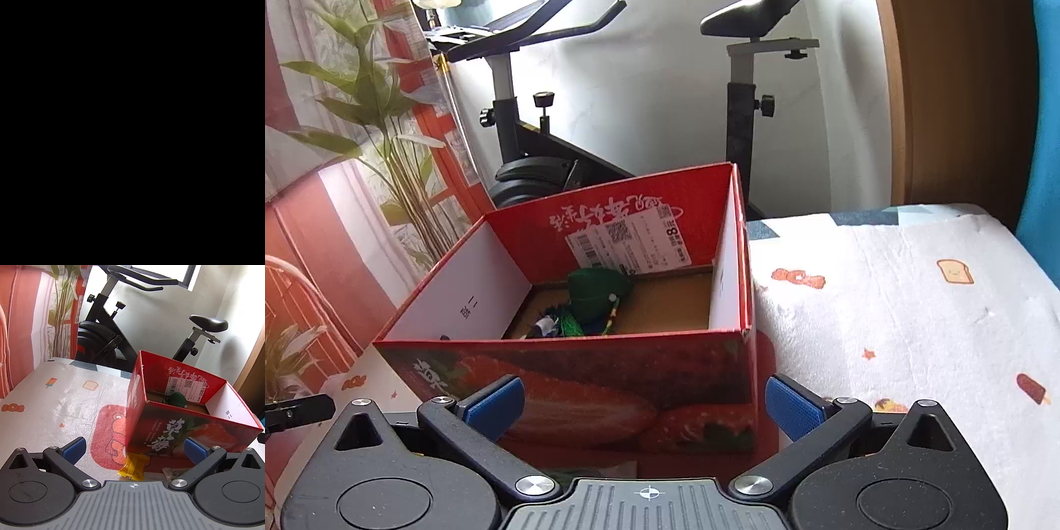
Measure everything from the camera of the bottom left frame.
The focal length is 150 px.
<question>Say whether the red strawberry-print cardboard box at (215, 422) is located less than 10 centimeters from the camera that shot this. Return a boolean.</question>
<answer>False</answer>
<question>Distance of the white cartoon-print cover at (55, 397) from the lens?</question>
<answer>33.8 centimeters</answer>
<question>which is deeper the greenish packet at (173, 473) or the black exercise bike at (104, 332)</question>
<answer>The black exercise bike</answer>
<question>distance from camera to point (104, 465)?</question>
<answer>24.4 centimeters</answer>
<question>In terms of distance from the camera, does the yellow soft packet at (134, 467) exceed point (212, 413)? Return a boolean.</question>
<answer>False</answer>
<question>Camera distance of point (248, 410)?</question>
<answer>31.2 centimeters</answer>
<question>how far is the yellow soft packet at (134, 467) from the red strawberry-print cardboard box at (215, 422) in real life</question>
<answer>15.7 centimeters</answer>
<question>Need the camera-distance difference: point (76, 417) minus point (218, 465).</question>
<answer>24.1 centimeters</answer>
